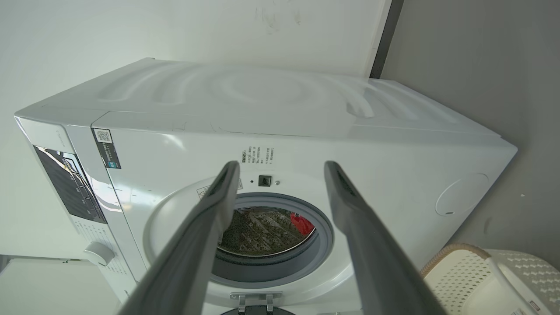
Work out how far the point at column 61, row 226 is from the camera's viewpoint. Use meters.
1.263 m

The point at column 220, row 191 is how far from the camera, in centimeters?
9.1 cm

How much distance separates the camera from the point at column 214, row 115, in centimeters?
35.6 cm

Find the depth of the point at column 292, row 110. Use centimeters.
41.9 cm

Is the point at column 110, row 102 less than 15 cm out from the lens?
no

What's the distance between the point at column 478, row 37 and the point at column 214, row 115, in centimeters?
62.3 cm

